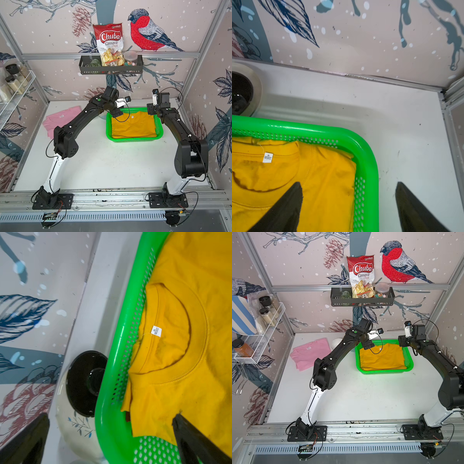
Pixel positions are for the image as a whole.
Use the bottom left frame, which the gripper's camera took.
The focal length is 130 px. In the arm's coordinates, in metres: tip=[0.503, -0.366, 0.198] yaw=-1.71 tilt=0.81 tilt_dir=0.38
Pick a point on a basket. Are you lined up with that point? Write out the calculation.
Basket: pixel (101, 423)
Going straight down, the gripper lands at: (148, 397)
Offset right in the image ≈ -0.063 m
Offset up in the image ≈ -0.034 m
Image right, in the arm's axes = (cos(yaw), sin(yaw)) = (cos(-1.71), sin(-1.71)) = (-0.139, -0.990)
Image up, in the arm's axes = (-sin(yaw), cos(yaw)) = (0.990, -0.139)
Move = offset right · image right + offset up · image up = -0.063 · (-0.139, -0.990) + (-0.034) · (0.990, -0.139) = (-0.025, 0.067) m
Target = tip + move = (0.503, -0.366) + (-0.025, 0.067) = (0.478, -0.299) m
Distance to move = √((-0.025)² + 0.067²) = 0.072 m
Lined up (within 0.02 m)? 0.072 ≥ 0.02, so no
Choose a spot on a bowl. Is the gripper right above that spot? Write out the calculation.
Bowl: pixel (85, 382)
Going straight down, the gripper lands at: (148, 397)
Offset right in the image ≈ -0.140 m
Offset up in the image ≈ 0.015 m
Image right, in the arm's axes = (cos(yaw), sin(yaw)) = (cos(-1.71), sin(-1.71)) = (-0.139, -0.990)
Image up, in the arm's axes = (-sin(yaw), cos(yaw)) = (0.990, -0.139)
Move = offset right · image right + offset up · image up = -0.140 · (-0.139, -0.990) + 0.015 · (0.990, -0.139) = (0.034, 0.137) m
Target = tip + move = (0.503, -0.366) + (0.034, 0.137) = (0.537, -0.229) m
Distance to move = √(0.034² + 0.137²) = 0.141 m
Lined up (within 0.02 m)? 0.141 ≥ 0.02, so no
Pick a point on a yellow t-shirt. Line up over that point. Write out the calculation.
Yellow t-shirt: pixel (220, 332)
Going straight down, the gripper lands at: (148, 397)
Offset right in the image ≈ 0.100 m
Offset up in the image ≈ 0.084 m
Image right, in the arm's axes = (cos(yaw), sin(yaw)) = (cos(-1.71), sin(-1.71)) = (-0.139, -0.990)
Image up, in the arm's axes = (-sin(yaw), cos(yaw)) = (0.990, -0.139)
Move = offset right · image right + offset up · image up = 0.100 · (-0.139, -0.990) + 0.084 · (0.990, -0.139) = (0.069, -0.111) m
Target = tip + move = (0.503, -0.366) + (0.069, -0.111) = (0.572, -0.477) m
Distance to move = √(0.069² + (-0.111)²) = 0.131 m
Already lined up (within 0.02 m)? 0.131 ≥ 0.02, so no
